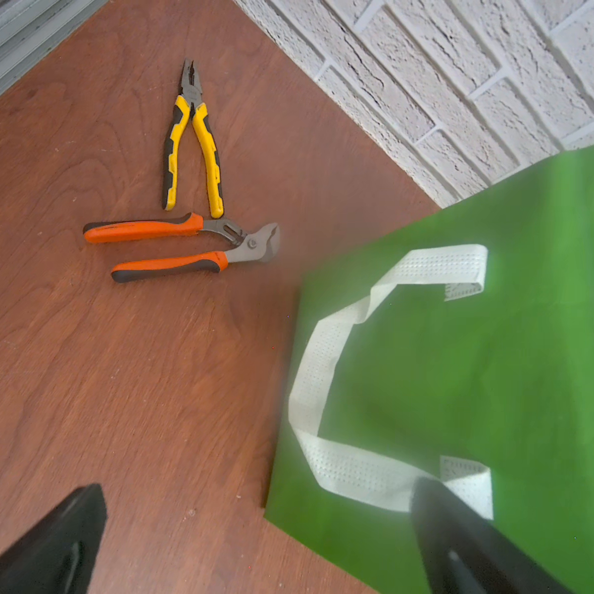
TCP lateral offset to the white strap: right 5.0 cm
fingertip plane to the fabric at pixel x=540, y=378: 6.6 cm
the fabric at pixel x=540, y=378 lateral position vs fingertips: right 13.5 cm
camera-to-white strap distance: 17.6 cm
